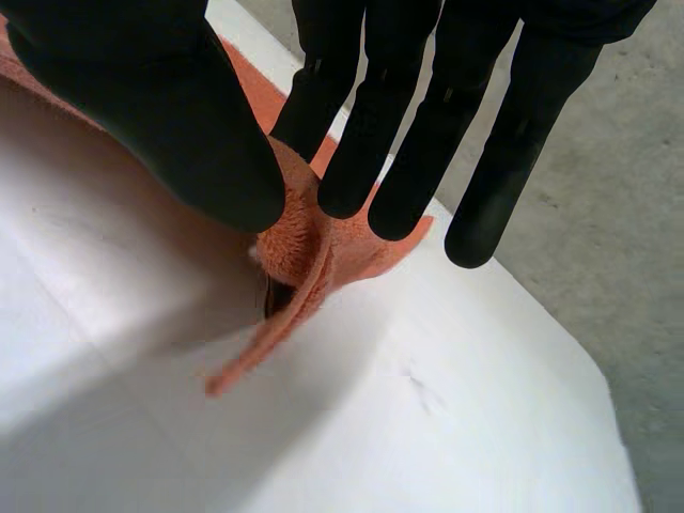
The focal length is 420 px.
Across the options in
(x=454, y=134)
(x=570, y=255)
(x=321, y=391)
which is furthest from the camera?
(x=570, y=255)

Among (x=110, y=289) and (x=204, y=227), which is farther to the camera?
(x=204, y=227)

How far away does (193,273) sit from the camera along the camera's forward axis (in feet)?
0.752

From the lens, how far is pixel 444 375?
31.8 cm

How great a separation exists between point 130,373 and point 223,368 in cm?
4.1

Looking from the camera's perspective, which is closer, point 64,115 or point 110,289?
point 110,289

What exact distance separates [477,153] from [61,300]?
54.7cm

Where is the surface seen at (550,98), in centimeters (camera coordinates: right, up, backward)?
(5.7, 4.1, -11.1)

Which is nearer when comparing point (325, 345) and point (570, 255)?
point (325, 345)

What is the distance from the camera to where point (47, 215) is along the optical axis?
7.78 inches

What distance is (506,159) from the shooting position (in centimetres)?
12.2

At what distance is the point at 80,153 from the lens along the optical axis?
0.785 feet

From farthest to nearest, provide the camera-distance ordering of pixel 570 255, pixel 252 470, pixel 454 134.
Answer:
pixel 570 255 → pixel 252 470 → pixel 454 134

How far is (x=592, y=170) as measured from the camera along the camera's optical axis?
0.544m

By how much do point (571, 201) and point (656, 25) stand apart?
8.52 inches

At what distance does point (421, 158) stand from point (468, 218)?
0.078 feet

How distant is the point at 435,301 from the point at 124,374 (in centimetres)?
28.5

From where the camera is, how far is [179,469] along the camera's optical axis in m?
0.158

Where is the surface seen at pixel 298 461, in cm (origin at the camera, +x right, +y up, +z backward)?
(-1.8, -9.5, -19.2)

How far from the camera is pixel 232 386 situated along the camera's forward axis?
0.197m

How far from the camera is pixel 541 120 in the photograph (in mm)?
117

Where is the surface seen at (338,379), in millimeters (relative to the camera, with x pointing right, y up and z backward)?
(0, -74, -245)

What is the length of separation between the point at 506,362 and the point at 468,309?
0.062 meters
